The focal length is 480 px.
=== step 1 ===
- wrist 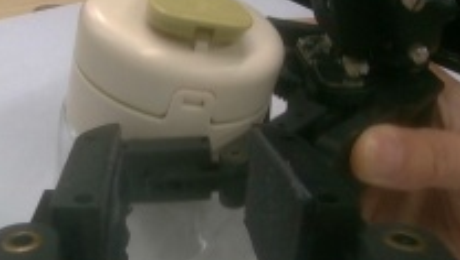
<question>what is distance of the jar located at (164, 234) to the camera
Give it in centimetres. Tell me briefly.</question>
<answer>Around 19.5 centimetres.</answer>
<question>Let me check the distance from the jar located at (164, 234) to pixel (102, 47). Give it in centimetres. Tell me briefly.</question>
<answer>Looks like 8.3 centimetres.</answer>
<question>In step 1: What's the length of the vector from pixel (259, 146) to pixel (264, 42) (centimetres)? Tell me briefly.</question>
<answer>It's about 8.1 centimetres.</answer>
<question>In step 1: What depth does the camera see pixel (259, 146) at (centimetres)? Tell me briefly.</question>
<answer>Close to 10.1 centimetres.</answer>
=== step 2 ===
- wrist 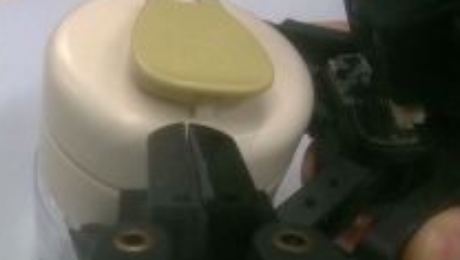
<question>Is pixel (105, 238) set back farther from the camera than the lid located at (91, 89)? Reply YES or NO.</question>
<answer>NO</answer>
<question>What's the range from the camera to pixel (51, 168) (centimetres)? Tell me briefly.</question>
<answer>Estimated at 11.8 centimetres.</answer>
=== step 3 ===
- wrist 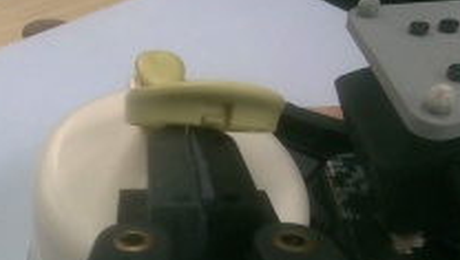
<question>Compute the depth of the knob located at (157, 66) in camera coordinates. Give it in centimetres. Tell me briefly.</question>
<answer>About 16.8 centimetres from the camera.</answer>
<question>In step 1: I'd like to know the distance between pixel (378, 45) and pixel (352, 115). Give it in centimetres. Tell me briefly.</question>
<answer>2.6 centimetres</answer>
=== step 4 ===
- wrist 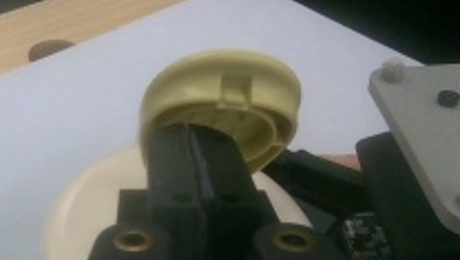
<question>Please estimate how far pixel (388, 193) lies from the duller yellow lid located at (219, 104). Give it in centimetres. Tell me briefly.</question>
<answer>Straight line: 4.1 centimetres.</answer>
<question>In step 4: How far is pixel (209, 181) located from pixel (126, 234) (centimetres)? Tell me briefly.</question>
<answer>Around 2.0 centimetres.</answer>
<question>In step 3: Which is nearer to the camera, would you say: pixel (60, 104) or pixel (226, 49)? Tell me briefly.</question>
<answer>Pixel (60, 104) is nearer the lens.</answer>
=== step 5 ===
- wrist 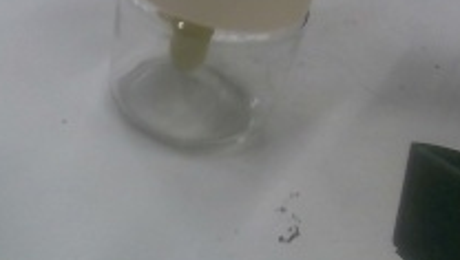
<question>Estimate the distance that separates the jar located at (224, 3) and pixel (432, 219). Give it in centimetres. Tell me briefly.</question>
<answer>Roughly 11.1 centimetres in a straight line.</answer>
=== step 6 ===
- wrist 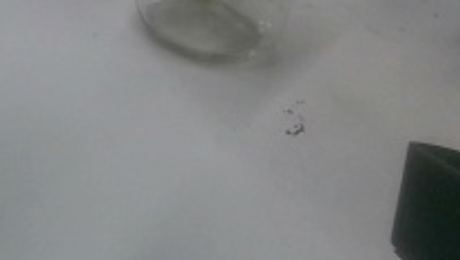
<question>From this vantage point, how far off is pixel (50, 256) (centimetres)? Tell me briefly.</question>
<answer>Close to 15.1 centimetres.</answer>
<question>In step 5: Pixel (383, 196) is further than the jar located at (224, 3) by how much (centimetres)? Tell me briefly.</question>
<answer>Around 6.6 centimetres, I think.</answer>
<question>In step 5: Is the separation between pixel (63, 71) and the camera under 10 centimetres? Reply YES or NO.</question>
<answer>NO</answer>
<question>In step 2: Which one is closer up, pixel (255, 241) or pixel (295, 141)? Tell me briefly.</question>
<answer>Pixel (255, 241) is closest.</answer>
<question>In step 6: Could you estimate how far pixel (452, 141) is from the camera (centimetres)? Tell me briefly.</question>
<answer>Pixel (452, 141) sits about 26.4 centimetres away.</answer>
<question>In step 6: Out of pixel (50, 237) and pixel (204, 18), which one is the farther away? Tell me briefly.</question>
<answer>It's pixel (204, 18).</answer>
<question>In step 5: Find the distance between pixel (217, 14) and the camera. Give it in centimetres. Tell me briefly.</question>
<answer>17.8 centimetres or so.</answer>
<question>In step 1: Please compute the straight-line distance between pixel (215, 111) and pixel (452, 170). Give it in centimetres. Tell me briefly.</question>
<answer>Just about 7.8 centimetres.</answer>
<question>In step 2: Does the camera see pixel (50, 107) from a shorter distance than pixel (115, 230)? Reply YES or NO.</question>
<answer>NO</answer>
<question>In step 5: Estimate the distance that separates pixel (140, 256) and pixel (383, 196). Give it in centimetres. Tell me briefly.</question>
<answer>About 12.3 centimetres.</answer>
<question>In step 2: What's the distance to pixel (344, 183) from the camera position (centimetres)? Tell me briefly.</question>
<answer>Looks like 13.5 centimetres.</answer>
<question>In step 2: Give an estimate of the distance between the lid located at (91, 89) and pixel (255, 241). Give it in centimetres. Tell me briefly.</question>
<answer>I get 4.7 centimetres.</answer>
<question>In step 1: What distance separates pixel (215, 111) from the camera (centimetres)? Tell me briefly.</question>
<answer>About 16.0 centimetres from the camera.</answer>
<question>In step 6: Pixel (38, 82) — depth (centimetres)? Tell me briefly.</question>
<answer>Approximately 21.0 centimetres.</answer>
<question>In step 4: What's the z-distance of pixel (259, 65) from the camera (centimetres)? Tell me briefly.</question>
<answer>That's 10.1 centimetres.</answer>
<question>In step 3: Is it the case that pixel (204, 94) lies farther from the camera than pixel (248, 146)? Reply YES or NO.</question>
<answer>NO</answer>
